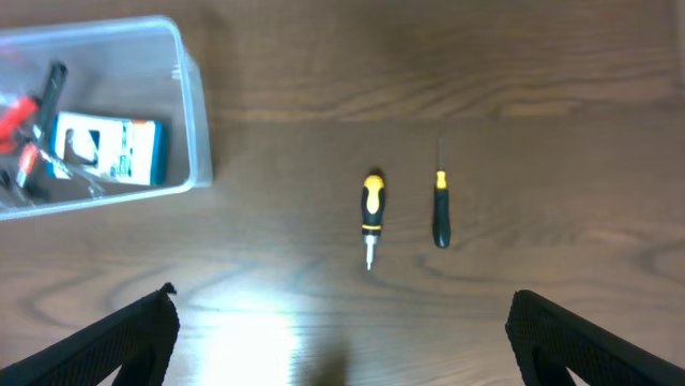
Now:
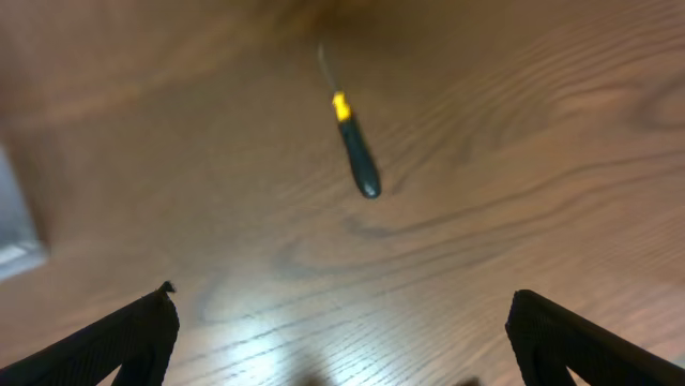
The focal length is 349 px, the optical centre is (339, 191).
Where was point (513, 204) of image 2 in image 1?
[534, 288]
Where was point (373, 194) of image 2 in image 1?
[442, 245]
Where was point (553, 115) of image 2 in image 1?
[582, 237]
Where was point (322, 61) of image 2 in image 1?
[438, 144]
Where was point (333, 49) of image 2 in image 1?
[448, 139]
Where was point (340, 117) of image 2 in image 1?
[439, 186]
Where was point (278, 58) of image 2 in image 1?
[410, 131]
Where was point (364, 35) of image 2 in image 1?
[471, 137]
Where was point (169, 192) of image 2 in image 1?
[306, 193]
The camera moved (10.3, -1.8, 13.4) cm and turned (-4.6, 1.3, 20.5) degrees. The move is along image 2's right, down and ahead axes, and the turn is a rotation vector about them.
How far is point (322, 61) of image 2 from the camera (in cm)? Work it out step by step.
In image 1: (438, 144)
Lens distortion: small
Without the rotation = (438, 144) rotated by (4.6, -1.3, -20.5) degrees = (403, 85)
Parallax in x = 403 - 322 = 81 px
Pixels from centre = 403 - 339 = 64 px
Depth = (focal length · move right - pixels from centre · move ahead) / parallax = (349 · 10.3 - 64 · 13.4) / 81 = (3594.7 - 857.6) / 81 = 2737.1 / 81 = 33.8 cm
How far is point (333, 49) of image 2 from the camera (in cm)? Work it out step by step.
In image 1: (448, 139)
Lens distortion: small
Without the rotation = (448, 139) rotated by (4.6, -1.3, -20.5) degrees = (411, 77)
Parallax in x = 411 - 333 = 78 px
Pixels from centre = 411 - 339 = 72 px
Depth = (focal length · move right - pixels from centre · move ahead) / parallax = (349 · 10.3 - 72 · 13.4) / 78 = (3594.7 - 964.8) / 78 = 2629.9 / 78 = 33.7 cm
